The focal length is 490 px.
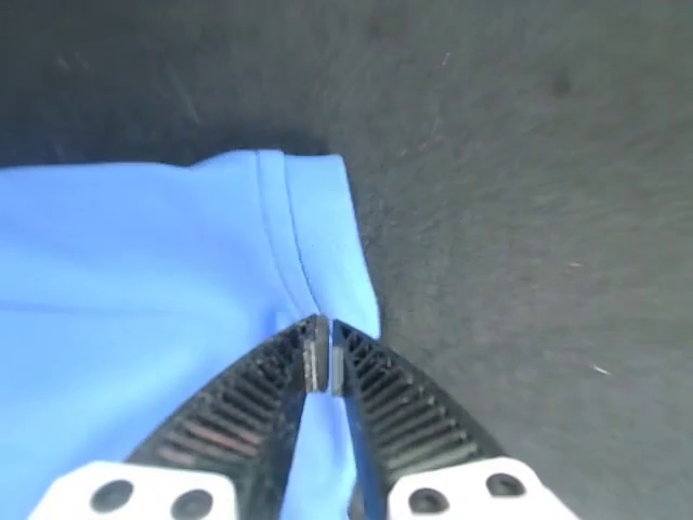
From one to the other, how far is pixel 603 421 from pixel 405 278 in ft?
0.28

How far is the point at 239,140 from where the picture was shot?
155 millimetres

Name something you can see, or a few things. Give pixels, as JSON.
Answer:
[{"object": "blue shirt", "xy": [141, 281]}]

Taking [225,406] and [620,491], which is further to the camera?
[620,491]

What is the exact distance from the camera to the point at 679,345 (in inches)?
6.48

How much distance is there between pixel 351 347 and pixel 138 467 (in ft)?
0.18

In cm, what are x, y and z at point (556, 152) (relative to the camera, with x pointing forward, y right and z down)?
(15.1, 6.6, -3.1)

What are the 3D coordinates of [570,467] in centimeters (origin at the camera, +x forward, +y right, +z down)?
(17.7, 8.2, 7.7)

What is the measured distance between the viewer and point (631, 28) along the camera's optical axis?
0.467 ft

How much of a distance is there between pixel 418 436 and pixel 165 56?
0.13 meters

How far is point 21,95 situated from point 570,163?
17.1 centimetres

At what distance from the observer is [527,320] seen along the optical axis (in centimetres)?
16.4

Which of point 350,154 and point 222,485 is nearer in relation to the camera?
point 222,485

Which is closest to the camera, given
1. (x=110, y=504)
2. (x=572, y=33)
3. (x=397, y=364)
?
(x=110, y=504)

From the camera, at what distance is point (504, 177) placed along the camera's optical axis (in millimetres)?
153

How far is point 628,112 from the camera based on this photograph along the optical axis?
0.484 ft

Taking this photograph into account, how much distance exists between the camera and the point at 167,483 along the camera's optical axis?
74mm

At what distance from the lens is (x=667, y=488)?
179mm
